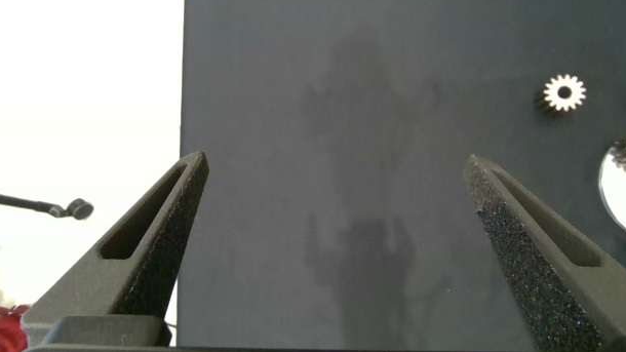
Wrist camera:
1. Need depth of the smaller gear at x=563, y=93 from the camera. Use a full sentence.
The estimated depth of the smaller gear at x=563, y=93 from the camera is 38.3 centimetres.
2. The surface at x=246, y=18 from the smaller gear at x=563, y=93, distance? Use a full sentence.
The surface at x=246, y=18 and the smaller gear at x=563, y=93 sit about 41.7 centimetres from each other.
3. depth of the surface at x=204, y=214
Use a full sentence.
The range from the camera to the surface at x=204, y=214 is 46.0 centimetres.
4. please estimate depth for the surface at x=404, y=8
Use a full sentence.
As far as I can tell, the surface at x=404, y=8 is 44.0 centimetres from the camera.
